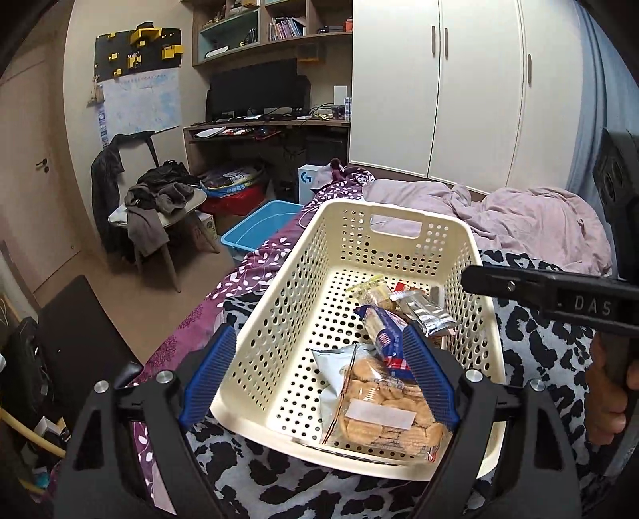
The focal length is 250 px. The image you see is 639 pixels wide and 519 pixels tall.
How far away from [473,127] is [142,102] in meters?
2.190

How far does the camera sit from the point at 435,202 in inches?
32.48

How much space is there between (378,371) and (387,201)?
3.066 feet

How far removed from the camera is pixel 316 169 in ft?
4.274

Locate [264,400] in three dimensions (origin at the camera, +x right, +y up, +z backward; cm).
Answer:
(-4.9, -12.8, -19.7)

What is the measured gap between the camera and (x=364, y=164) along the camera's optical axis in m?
1.289

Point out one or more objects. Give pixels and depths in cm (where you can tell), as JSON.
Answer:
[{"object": "cream perforated basket", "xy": [399, 212], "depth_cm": 30.3}, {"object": "silver wrapper", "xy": [427, 315], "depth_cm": 23.1}, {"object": "small yellow-wrapped snack", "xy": [371, 294], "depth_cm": 29.5}, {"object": "blue tub", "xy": [259, 228], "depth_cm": 132.2}, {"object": "blue-and-red packet", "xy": [383, 331], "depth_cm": 20.3}, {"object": "red packet", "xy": [401, 287]}]

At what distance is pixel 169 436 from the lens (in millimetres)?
45

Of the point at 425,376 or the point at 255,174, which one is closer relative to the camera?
the point at 425,376

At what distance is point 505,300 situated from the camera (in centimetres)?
22.4

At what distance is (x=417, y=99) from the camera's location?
955mm

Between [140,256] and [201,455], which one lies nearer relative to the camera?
[201,455]

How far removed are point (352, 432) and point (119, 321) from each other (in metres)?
1.501

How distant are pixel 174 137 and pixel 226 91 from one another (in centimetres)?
58.1

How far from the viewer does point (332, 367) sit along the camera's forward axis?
0.208 meters

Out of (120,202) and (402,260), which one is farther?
(120,202)

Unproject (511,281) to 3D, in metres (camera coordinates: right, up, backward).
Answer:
(0.111, -0.011, -0.108)

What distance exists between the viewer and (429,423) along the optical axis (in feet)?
0.481
